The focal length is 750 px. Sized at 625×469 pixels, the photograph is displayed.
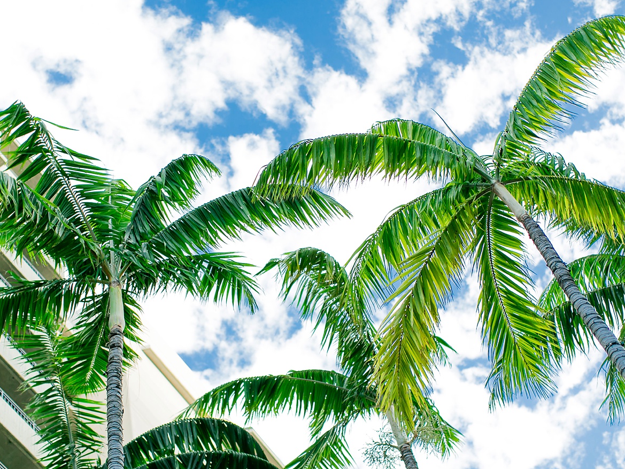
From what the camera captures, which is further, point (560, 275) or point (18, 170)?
point (18, 170)

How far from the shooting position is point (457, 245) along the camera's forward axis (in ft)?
28.7

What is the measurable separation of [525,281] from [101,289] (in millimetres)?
6159

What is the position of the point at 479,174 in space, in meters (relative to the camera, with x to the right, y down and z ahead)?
(2.04, -0.74, 9.29)

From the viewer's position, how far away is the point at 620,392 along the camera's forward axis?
1364cm

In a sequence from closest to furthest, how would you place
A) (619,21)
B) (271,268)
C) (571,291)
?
(571,291)
(619,21)
(271,268)

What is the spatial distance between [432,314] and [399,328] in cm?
43

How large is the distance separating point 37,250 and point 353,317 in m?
5.27

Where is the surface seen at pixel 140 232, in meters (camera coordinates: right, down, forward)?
(-2.47, -0.03, 10.69)

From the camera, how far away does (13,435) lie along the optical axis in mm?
21343

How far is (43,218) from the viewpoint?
9.86 m

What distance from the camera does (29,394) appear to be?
24.7 metres

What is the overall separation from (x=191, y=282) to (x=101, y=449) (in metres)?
14.9

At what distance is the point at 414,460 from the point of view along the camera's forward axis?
1135cm

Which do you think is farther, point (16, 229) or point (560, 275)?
point (16, 229)

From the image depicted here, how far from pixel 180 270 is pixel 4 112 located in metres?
3.50

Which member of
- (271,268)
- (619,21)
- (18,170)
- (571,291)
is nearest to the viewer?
(571,291)

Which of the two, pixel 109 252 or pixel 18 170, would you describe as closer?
pixel 109 252

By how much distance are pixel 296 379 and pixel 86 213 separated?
4.22m

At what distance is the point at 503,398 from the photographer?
1240 cm

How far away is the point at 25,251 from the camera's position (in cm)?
2799

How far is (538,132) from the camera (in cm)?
976

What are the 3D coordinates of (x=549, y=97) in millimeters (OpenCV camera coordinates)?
(3038, -1752, 9791)
